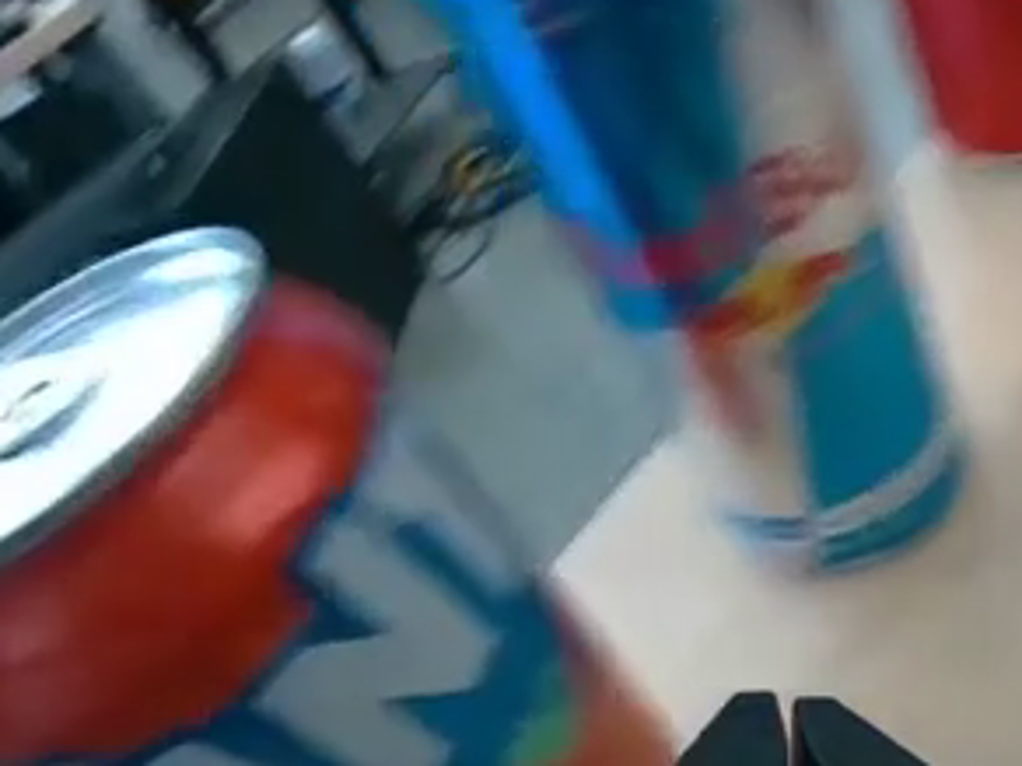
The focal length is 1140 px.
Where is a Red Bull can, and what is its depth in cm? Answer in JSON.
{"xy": [628, 12], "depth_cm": 14.1}
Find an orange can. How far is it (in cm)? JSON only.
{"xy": [201, 603], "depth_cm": 10.8}
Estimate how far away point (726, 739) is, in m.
0.093
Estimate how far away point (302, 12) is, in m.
3.455
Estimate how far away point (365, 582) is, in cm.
11.7
